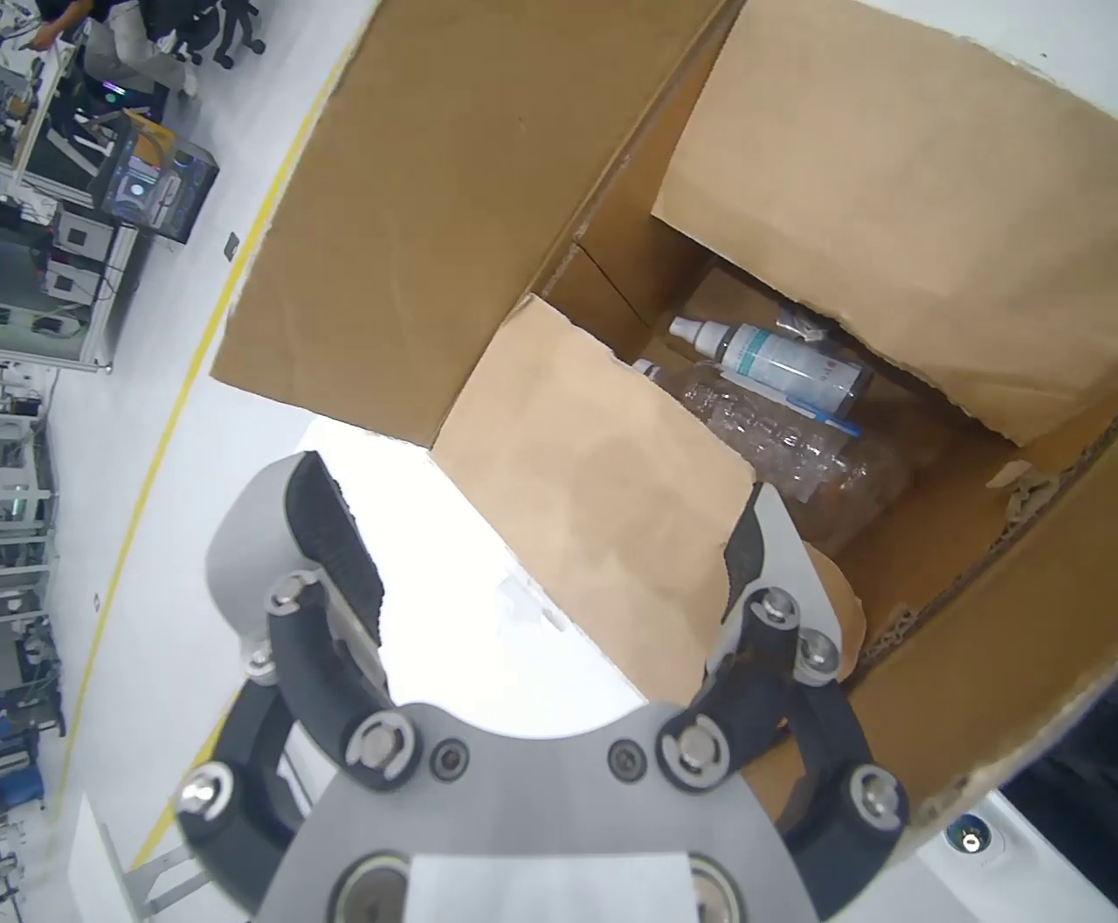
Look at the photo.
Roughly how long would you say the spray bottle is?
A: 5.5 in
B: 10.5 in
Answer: A
